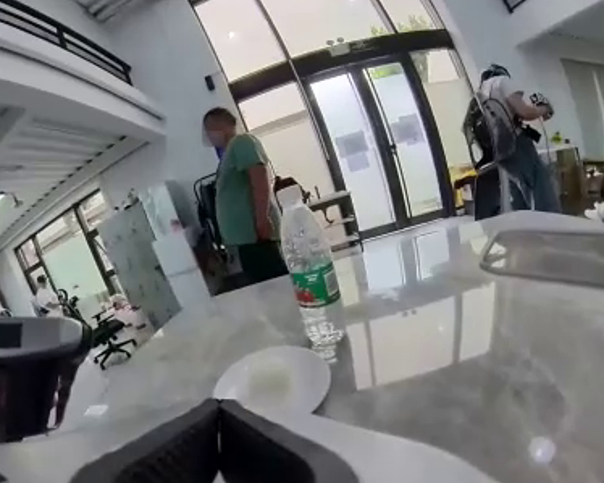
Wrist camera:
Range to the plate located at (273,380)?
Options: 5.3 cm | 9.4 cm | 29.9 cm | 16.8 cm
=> 29.9 cm
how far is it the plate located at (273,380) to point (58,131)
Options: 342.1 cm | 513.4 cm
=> 342.1 cm
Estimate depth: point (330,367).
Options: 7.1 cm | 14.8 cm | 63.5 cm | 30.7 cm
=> 30.7 cm
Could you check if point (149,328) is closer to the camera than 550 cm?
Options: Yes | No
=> Yes
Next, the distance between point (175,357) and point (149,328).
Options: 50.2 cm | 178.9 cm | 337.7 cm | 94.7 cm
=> 337.7 cm
